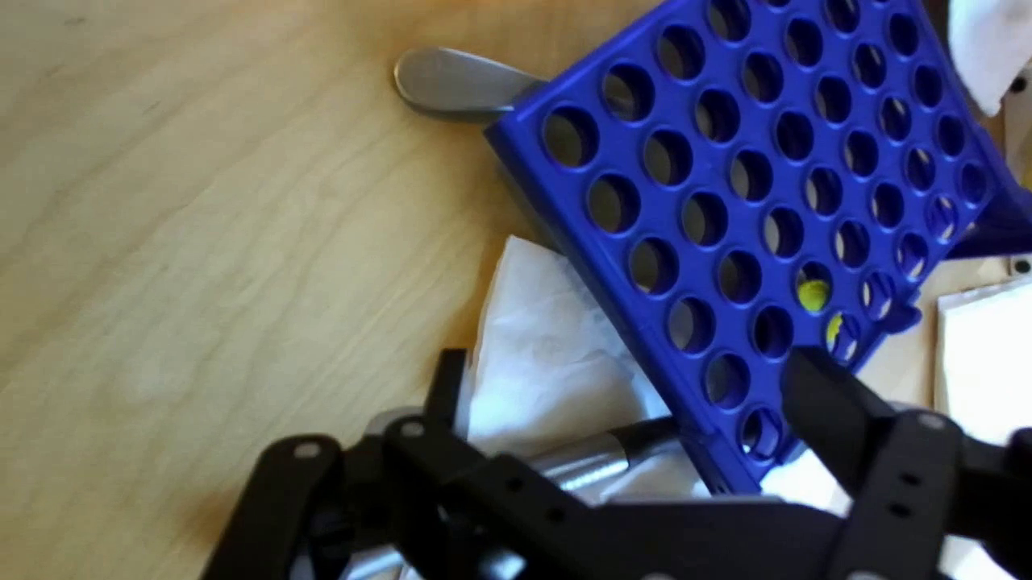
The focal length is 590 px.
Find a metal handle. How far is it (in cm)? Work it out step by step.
Position in the image: (459, 80)
Edges: (461, 112), (474, 55)
Size in pixels = √((474 - 461)² + (112 - 55)²) = 58 px
Real size ≈ 2.4 cm
Depth = focal length · real size / size in pixels = 590 · 2.4 / 58 = 24.4 cm
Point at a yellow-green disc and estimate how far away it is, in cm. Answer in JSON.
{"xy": [813, 296], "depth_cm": 28.7}
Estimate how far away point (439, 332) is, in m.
0.255
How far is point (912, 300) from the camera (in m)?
0.316
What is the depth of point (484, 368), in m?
0.259
